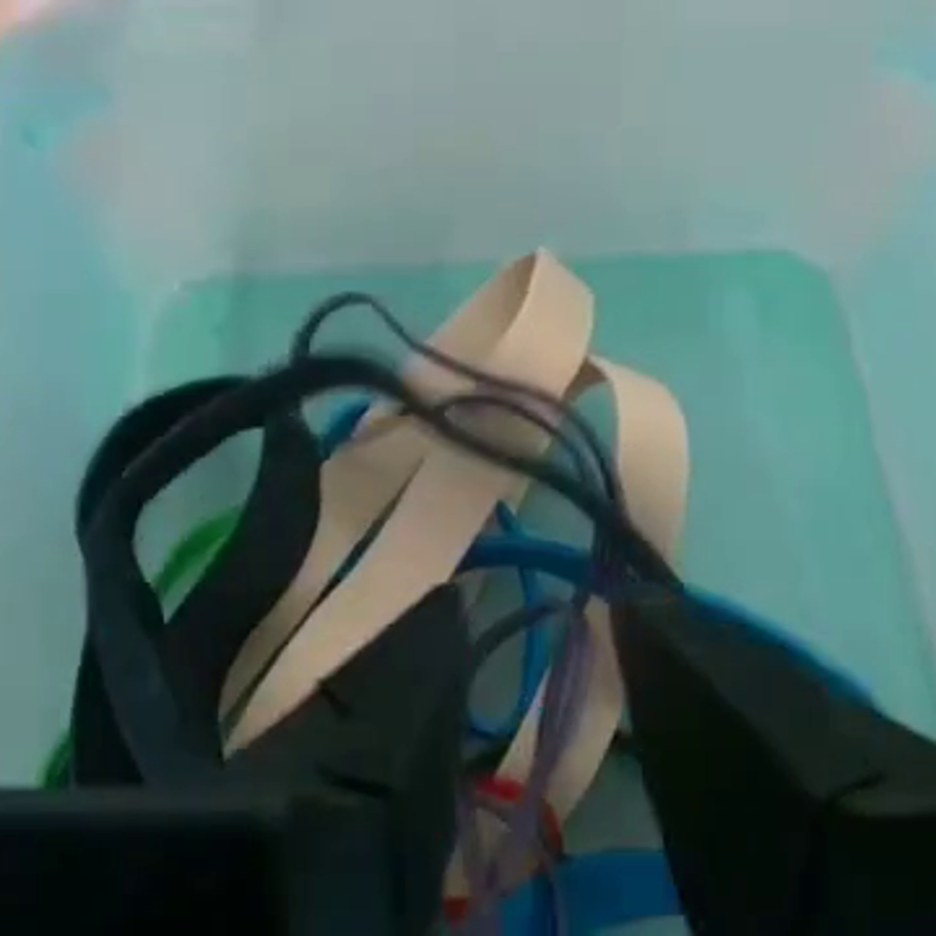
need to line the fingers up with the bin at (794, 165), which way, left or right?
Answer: Right, as far as I can tell.
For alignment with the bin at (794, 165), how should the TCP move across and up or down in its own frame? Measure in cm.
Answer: The gripper should go 7.1 centimetres to the right and 5.4 centimetres up.
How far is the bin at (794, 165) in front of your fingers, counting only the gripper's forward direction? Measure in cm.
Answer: 12.3 centimetres.
